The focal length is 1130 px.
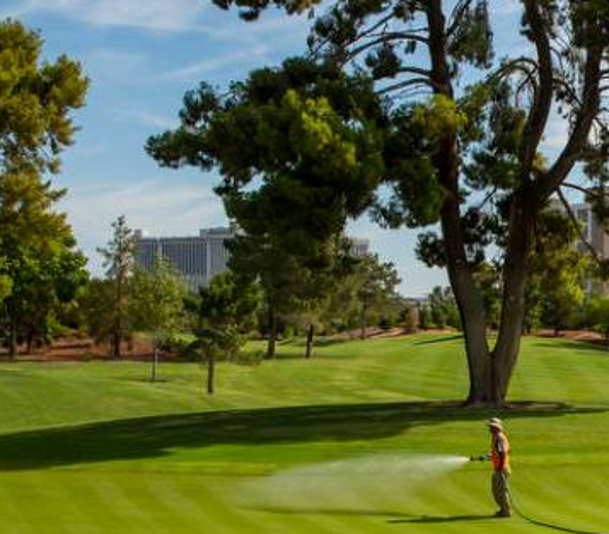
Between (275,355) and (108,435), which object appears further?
(275,355)

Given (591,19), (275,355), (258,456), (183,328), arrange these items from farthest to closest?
(275,355) > (183,328) > (591,19) > (258,456)

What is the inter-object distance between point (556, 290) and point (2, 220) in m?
20.2

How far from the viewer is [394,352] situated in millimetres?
80238

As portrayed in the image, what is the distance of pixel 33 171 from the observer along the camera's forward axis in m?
42.2

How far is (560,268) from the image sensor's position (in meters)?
33.8

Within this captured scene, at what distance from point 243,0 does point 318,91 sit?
15.1ft

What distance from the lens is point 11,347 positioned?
237 ft

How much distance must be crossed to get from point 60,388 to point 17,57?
12866mm

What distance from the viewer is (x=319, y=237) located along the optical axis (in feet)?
86.9

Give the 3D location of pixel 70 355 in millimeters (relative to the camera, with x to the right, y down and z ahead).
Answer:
(-15413, 5837, 74348)

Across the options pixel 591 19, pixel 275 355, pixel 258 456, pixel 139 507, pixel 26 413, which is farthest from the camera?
pixel 275 355

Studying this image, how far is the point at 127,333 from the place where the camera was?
71593 mm

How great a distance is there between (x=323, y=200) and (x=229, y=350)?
26.1m

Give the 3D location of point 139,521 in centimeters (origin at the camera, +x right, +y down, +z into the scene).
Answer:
(-237, 363, 1624)

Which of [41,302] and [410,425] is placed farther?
[41,302]

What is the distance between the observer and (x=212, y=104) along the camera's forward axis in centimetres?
2956

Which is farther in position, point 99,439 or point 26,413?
point 26,413

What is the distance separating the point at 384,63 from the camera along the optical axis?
30474 mm

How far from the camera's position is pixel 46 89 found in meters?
42.2

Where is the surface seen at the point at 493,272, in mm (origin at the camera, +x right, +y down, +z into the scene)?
(5629, 143, 33860)

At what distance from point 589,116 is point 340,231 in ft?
24.8

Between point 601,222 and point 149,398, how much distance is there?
67.0 ft
